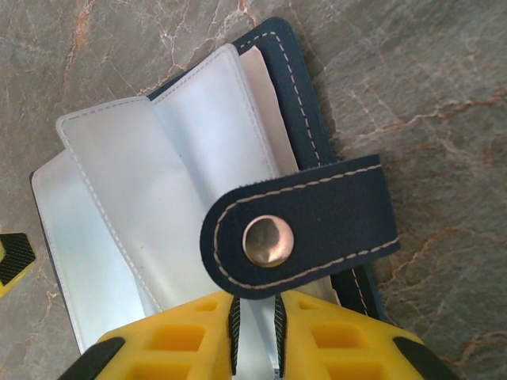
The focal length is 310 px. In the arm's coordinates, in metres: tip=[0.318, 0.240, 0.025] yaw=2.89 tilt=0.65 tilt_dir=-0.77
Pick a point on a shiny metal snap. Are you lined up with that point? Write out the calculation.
Shiny metal snap: at (268, 237)
Spot straight below the gripper: (258, 303)
Offset right in the image ≈ 0.019 m
Offset up in the image ≈ 0.031 m
Image right, in the arm's axes = (cos(yaw), sin(yaw)) = (cos(2.89), sin(2.89)) = (-0.969, 0.249)
Image up, in the arm's axes = (-sin(yaw), cos(yaw)) = (-0.249, -0.969)
Move = offset right · image right + offset up · image up = 0.019 · (-0.969, 0.249) + 0.031 · (-0.249, -0.969) = (-0.026, -0.025) m
Goal = tip + move = (0.318, 0.240) + (-0.026, -0.025) = (0.292, 0.215) m
Length of the move = √((-0.026)² + (-0.025)²) = 0.036 m
Lined up (within 0.02 m)? 0.036 ≥ 0.02, so no
